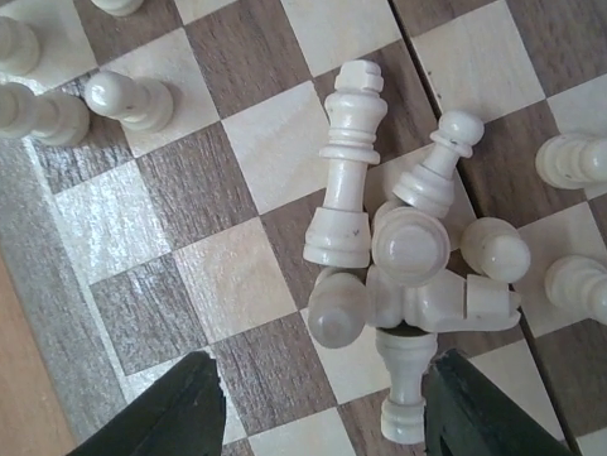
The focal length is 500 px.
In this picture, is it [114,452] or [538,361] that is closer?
[114,452]

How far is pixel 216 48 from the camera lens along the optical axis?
14.5cm

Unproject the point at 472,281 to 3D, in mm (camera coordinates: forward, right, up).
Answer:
(123, 42, -13)

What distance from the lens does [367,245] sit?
0.432 ft

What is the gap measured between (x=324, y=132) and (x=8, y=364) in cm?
15.1

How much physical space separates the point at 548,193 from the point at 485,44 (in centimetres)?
4.5

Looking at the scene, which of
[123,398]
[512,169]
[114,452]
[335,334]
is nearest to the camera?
[114,452]

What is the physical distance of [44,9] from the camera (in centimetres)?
15.2

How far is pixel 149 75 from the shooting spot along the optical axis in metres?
0.149

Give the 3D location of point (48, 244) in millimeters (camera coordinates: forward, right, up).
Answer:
(159, -81, -5)

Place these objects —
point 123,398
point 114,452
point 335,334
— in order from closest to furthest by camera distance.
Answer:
point 114,452 → point 335,334 → point 123,398

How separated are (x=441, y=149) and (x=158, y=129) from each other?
0.083 meters

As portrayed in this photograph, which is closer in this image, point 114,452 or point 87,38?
point 114,452

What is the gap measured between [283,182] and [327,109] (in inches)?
1.03

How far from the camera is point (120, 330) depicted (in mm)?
158

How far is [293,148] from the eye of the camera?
5.68 inches

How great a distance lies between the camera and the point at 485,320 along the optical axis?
0.122 m

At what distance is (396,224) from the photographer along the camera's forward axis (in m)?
0.097

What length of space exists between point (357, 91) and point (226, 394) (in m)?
0.098

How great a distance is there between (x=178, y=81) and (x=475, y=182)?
92 millimetres

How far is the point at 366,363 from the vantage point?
0.482 ft

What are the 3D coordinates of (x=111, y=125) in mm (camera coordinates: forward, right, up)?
(152, -59, 32)

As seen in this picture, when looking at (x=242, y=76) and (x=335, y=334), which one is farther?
(x=242, y=76)
